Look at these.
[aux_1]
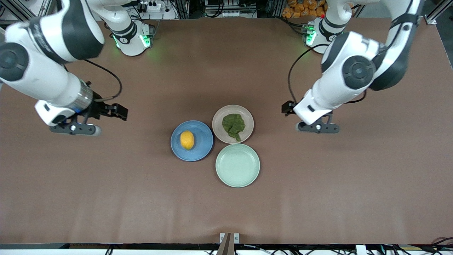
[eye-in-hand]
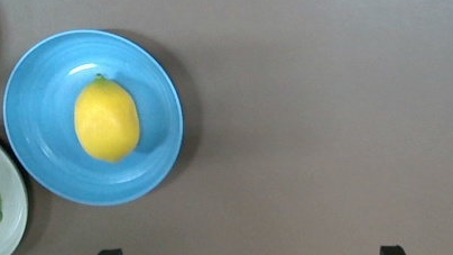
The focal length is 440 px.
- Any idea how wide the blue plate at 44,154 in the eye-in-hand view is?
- 18.9cm, roughly.
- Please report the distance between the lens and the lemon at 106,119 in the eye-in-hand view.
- It's about 42.1cm away.
